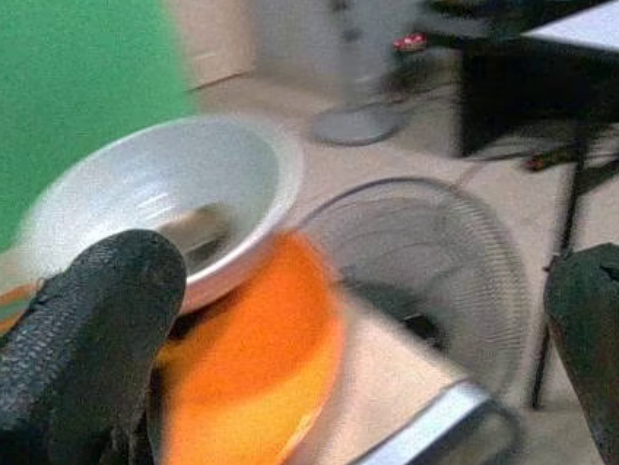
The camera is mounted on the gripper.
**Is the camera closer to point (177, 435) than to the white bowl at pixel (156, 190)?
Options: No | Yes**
Yes

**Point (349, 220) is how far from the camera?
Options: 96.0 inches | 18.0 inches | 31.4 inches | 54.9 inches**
31.4 inches

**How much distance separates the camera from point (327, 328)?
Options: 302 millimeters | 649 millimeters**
302 millimeters

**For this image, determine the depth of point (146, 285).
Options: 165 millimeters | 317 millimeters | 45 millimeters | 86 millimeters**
86 millimeters

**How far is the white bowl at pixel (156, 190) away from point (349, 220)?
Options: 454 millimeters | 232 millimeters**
454 millimeters

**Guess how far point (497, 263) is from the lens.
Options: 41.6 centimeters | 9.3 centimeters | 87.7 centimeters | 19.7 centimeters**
87.7 centimeters

